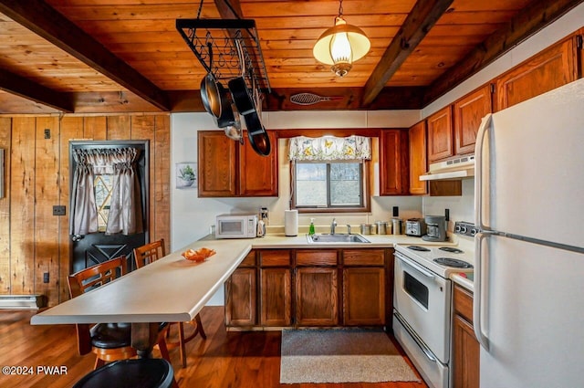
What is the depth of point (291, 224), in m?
2.914
